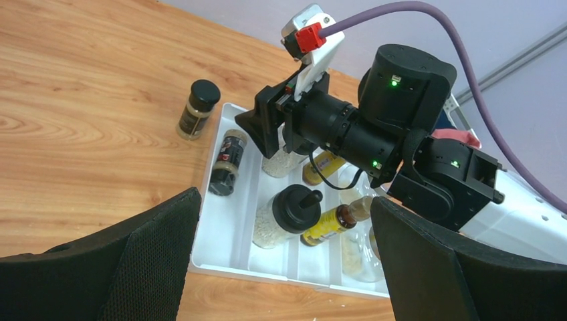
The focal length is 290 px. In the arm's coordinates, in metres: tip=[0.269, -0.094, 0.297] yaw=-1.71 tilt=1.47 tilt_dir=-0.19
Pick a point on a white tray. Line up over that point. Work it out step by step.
White tray: pixel (298, 264)
Where the gripper would land: (177, 287)
Offset right in the image ~ 0.167 m
Offset up in the image ~ 0.050 m
Image right, in the arm's axes = (cos(yaw), sin(yaw)) = (cos(-1.71), sin(-1.71)) = (-0.139, -0.990)
Image up, in the arm's axes = (-sin(yaw), cos(yaw)) = (0.990, -0.139)
Move = offset right * image right + offset up * image up = 0.167 * (-0.139, -0.990) + 0.050 * (0.990, -0.139) = (0.026, -0.172) m
Target = tip + move = (0.269, -0.094) + (0.026, -0.172) = (0.295, -0.266) m
Length of the move = sqrt(0.026**2 + (-0.172)**2) = 0.174 m
Lined up already (within 0.02 m)? 0.174 >= 0.02, so no
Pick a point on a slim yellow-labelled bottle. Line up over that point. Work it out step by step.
Slim yellow-labelled bottle: pixel (327, 167)
Where the gripper would land: (177, 287)
Offset right in the image ~ 0.189 m
Offset up in the image ~ 0.201 m
Image right, in the arm's axes = (cos(yaw), sin(yaw)) = (cos(-1.71), sin(-1.71)) = (-0.139, -0.990)
Image up, in the arm's axes = (-sin(yaw), cos(yaw)) = (0.990, -0.139)
Move = offset right * image right + offset up * image up = 0.189 * (-0.139, -0.990) + 0.201 * (0.990, -0.139) = (0.173, -0.215) m
Target = tip + move = (0.269, -0.094) + (0.173, -0.215) = (0.442, -0.309) m
Length of the move = sqrt(0.173**2 + (-0.215)**2) = 0.276 m
Lined up already (within 0.02 m)? 0.276 >= 0.02, so no
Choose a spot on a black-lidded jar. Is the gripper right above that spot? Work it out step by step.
Black-lidded jar: pixel (205, 93)
Where the gripper would land: (177, 287)
Offset right in the image ~ -0.037 m (as if seen from straight overhead; perspective puts the point's pixel right of the landing spot)
Offset up in the image ~ 0.225 m
Image right, in the arm's axes = (cos(yaw), sin(yaw)) = (cos(-1.71), sin(-1.71)) = (-0.139, -0.990)
Image up, in the arm's axes = (-sin(yaw), cos(yaw)) = (0.990, -0.139)
Move = offset right * image right + offset up * image up = -0.037 * (-0.139, -0.990) + 0.225 * (0.990, -0.139) = (0.228, 0.005) m
Target = tip + move = (0.269, -0.094) + (0.228, 0.005) = (0.497, -0.089) m
Length of the move = sqrt(0.228**2 + 0.005**2) = 0.228 m
Lined up (within 0.02 m)? 0.228 >= 0.02, so no
